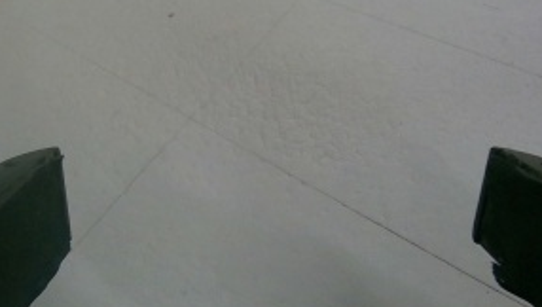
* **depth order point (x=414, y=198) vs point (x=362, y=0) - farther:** point (x=362, y=0)
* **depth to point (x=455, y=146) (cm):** 16.3
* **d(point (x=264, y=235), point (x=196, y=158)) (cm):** 4.2
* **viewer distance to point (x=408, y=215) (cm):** 14.9
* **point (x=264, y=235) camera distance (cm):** 14.7
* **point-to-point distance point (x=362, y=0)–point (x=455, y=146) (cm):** 8.8
